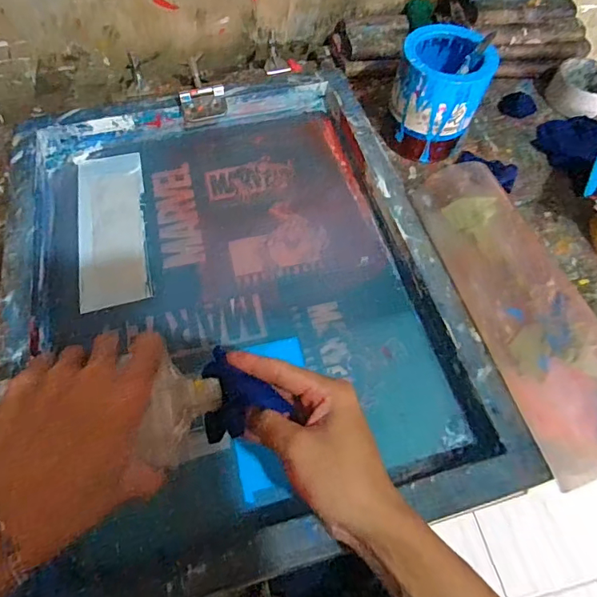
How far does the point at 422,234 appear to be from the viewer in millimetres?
539

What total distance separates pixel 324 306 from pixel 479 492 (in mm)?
220

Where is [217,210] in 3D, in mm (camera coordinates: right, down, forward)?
(-103, -114, 581)

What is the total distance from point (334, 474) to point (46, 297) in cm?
37.3

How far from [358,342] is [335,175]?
234 mm

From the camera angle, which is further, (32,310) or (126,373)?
(32,310)

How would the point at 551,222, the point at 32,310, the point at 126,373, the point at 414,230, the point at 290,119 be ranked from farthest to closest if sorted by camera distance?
1. the point at 290,119
2. the point at 551,222
3. the point at 414,230
4. the point at 32,310
5. the point at 126,373

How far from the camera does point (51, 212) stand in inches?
22.20

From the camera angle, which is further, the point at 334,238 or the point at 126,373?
the point at 334,238

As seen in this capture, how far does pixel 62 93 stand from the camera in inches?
27.62

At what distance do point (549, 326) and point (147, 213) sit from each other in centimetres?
47.4

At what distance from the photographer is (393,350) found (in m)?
0.519

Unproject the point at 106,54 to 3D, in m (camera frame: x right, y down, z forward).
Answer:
(-0.296, -0.377, 0.669)

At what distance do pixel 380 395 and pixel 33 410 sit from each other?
1.087 ft

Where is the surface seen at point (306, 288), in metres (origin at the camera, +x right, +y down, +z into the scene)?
(0.008, -0.016, 0.548)

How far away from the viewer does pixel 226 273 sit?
54.6 centimetres

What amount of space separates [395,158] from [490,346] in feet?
0.938

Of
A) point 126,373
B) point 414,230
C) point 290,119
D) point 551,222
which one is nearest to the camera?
point 126,373

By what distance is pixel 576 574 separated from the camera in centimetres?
106.2

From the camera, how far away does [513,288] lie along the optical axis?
549mm

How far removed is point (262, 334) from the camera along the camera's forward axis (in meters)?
0.519

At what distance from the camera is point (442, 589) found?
325 mm

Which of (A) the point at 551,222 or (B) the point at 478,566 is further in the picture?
(B) the point at 478,566
